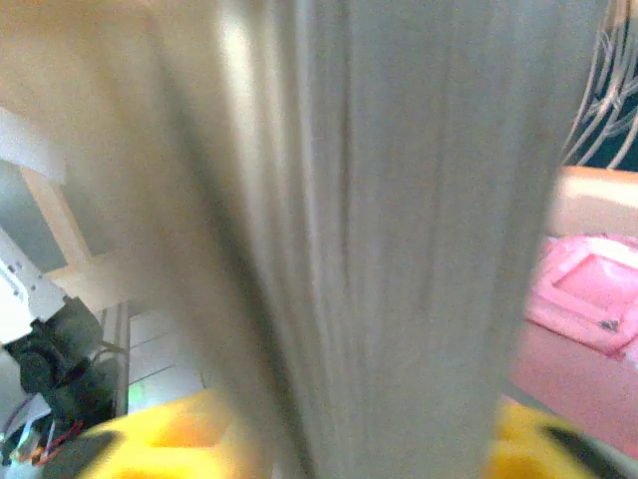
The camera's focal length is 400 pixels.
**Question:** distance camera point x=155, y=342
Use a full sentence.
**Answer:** The camera's distance to point x=155, y=342 comes out to 63.9 cm.

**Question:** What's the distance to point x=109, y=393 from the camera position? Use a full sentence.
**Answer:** By my estimate, point x=109, y=393 is 52.2 cm from the camera.

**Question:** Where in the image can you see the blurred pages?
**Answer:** x=399, y=249

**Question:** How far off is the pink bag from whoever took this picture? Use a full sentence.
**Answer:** Along the camera's viewing axis, the pink bag is 41.4 cm out.

